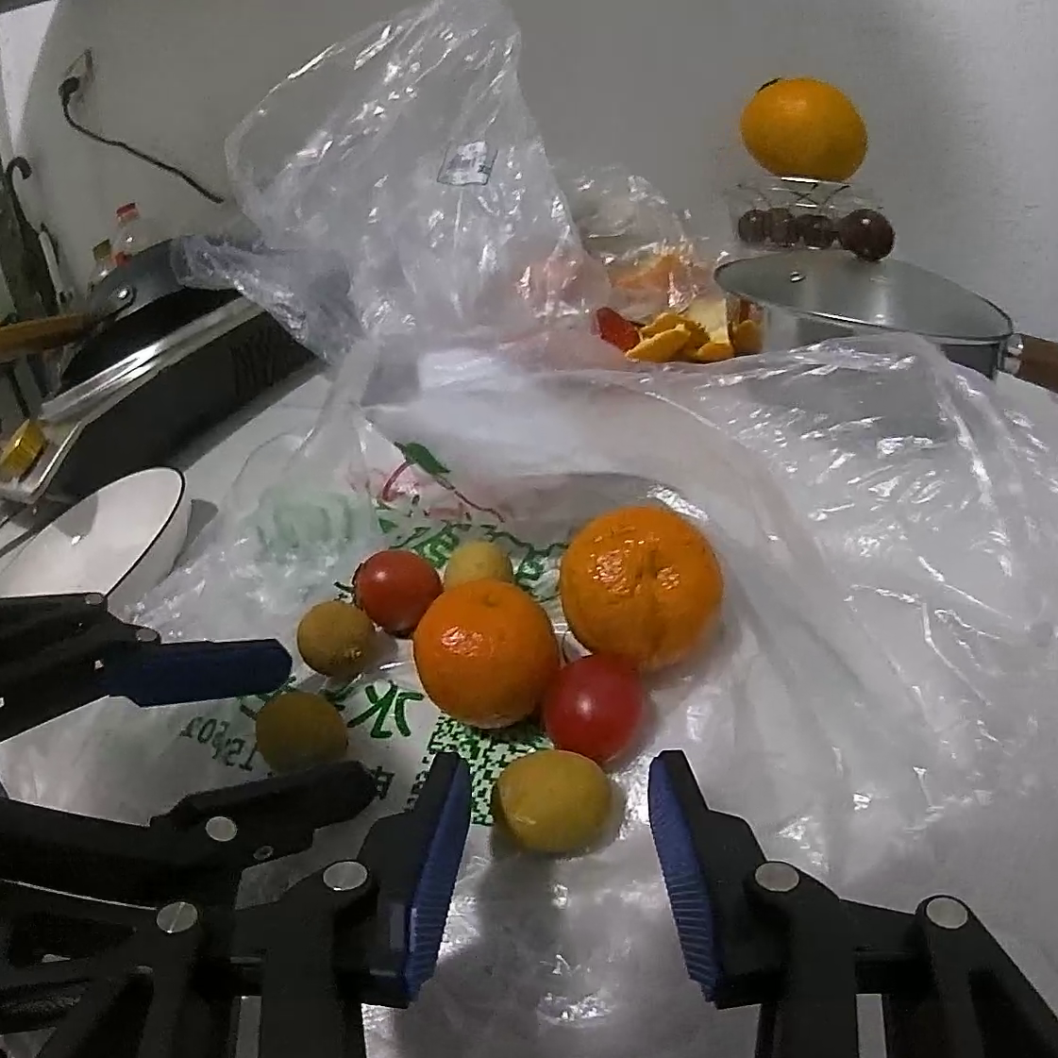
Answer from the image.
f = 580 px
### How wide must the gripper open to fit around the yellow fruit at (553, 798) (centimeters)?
2.6 centimeters

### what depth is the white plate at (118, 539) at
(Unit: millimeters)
280 millimeters

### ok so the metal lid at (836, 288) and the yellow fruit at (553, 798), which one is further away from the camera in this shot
the metal lid

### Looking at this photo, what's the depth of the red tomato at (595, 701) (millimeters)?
138 millimeters

